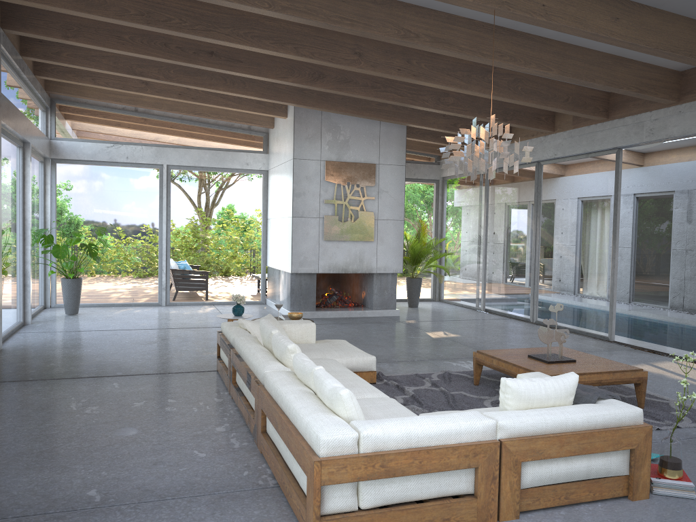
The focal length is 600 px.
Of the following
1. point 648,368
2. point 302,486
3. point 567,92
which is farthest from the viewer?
point 567,92

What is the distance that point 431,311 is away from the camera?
11530 millimetres

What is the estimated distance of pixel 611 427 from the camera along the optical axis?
3.31 m

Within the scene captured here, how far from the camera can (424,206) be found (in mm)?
13224

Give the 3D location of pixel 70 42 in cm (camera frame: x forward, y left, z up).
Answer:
(730, 336, 265)

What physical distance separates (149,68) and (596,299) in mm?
7325

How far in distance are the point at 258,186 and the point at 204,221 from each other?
1.28 metres

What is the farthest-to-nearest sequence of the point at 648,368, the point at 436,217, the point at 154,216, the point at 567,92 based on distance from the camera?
the point at 436,217 > the point at 154,216 > the point at 567,92 > the point at 648,368

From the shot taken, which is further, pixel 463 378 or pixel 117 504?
pixel 463 378

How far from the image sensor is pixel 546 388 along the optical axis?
3383 mm

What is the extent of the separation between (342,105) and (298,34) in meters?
2.70

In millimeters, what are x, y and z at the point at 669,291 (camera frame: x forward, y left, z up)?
(12736, -6786, -639)

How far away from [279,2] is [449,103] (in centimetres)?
389

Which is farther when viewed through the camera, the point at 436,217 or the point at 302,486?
the point at 436,217

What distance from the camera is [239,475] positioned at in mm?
3588

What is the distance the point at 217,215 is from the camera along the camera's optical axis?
464 inches

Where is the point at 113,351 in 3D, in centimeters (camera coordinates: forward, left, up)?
(711, 276, -107)

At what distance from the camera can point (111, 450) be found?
3.95 metres

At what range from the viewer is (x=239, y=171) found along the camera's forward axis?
11846 mm

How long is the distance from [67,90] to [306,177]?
437cm

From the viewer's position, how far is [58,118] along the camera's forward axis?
1080 cm

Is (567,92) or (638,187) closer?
(567,92)

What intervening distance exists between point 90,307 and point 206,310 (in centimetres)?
213
